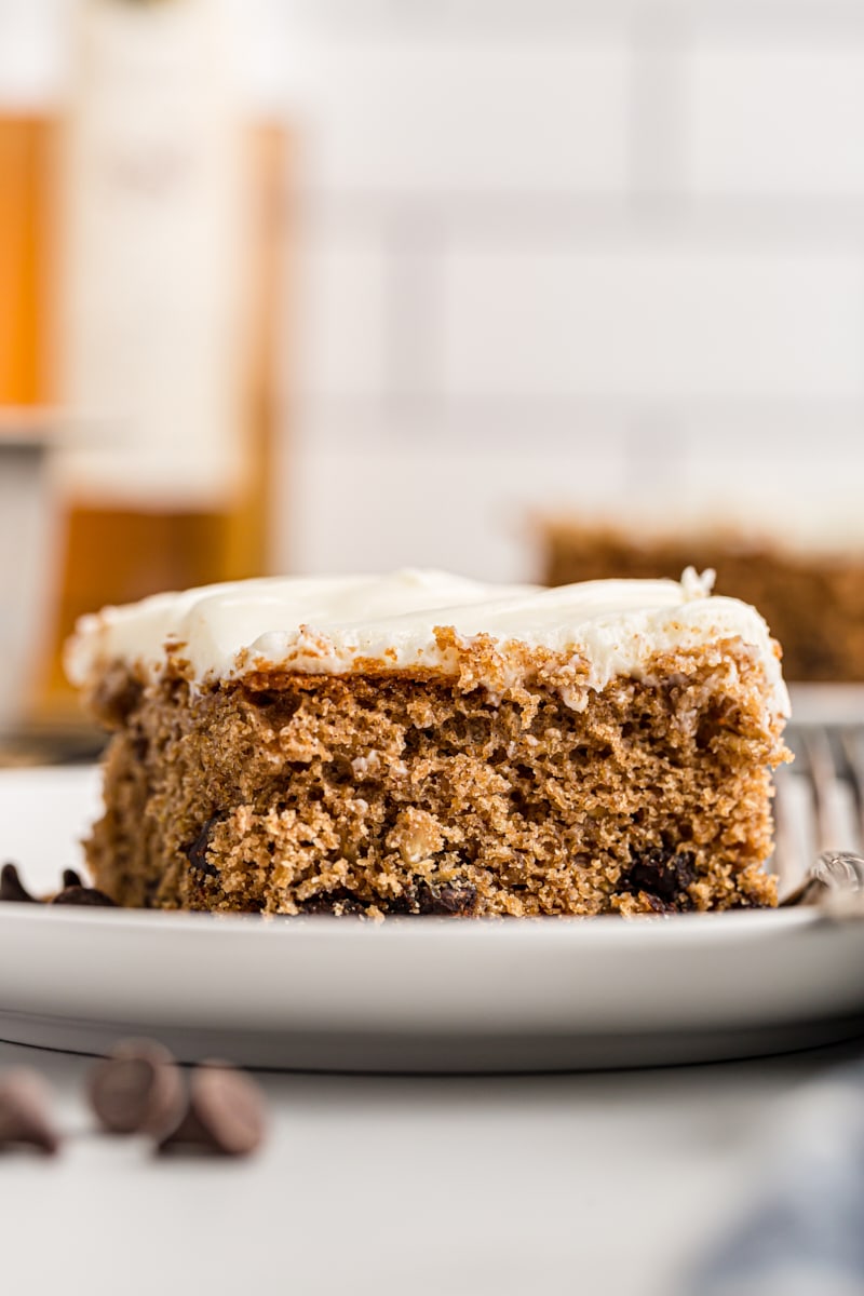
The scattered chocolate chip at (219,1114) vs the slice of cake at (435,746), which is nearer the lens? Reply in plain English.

The scattered chocolate chip is nearer.

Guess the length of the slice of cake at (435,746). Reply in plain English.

3.0 in or so.

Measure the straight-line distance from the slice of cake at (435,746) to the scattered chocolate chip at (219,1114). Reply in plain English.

They're about 2.8 in apart.

